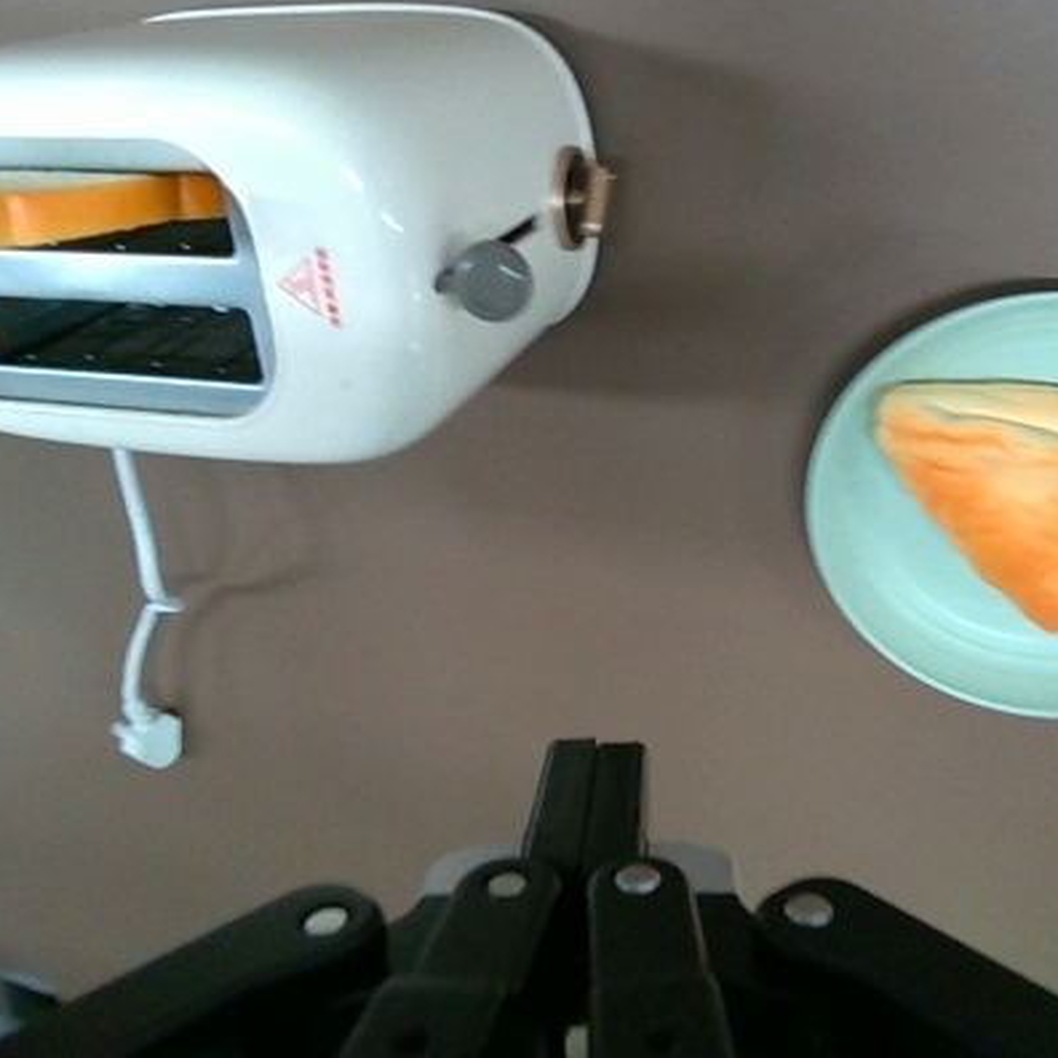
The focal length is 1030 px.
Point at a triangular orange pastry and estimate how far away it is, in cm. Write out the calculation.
Position in the image: (1040, 498)
Opposite edges: (1001, 592), (1035, 387)
Apparent size = √((1035 - 1001)² + (592 - 387)²) = 208 px
Actual size ≈ 8.5 cm
Depth = focal length × actual size / apparent size = 1030 × 8.5 / 208 = 42.1 cm
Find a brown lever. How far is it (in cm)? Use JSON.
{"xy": [586, 199], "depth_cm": 39.4}
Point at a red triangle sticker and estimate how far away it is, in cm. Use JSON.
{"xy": [313, 284], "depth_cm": 29.6}
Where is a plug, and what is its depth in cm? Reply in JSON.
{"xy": [148, 738], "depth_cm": 64.3}
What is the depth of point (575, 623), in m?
0.54
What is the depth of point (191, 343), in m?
0.35
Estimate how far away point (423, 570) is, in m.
0.55
